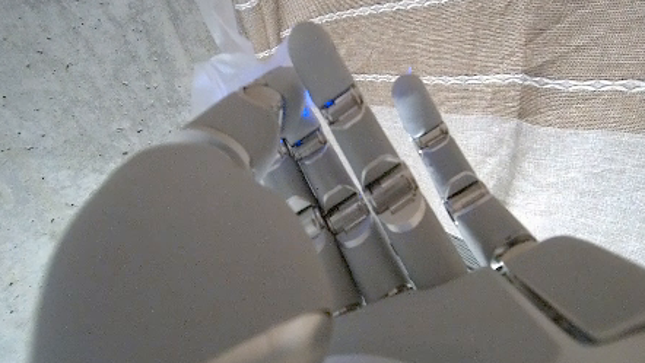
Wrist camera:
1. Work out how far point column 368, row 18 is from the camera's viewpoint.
586 millimetres
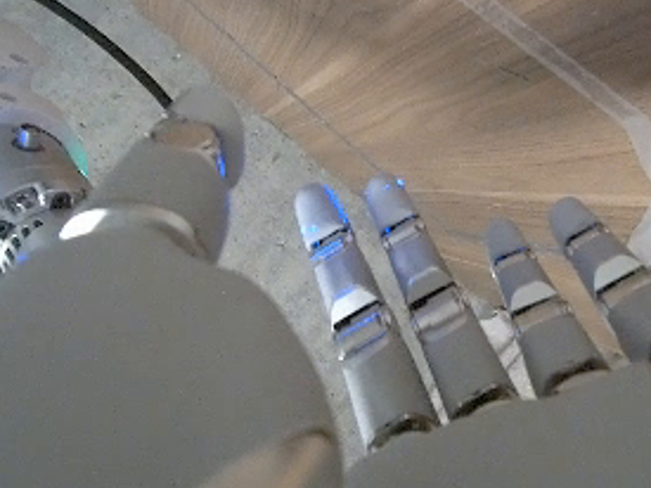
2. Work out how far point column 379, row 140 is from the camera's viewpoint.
575 millimetres
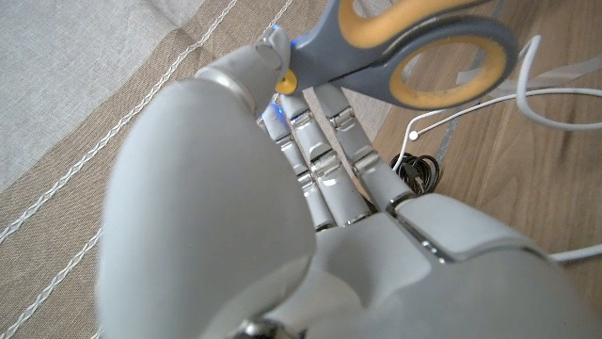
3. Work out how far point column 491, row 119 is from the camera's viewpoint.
271 millimetres
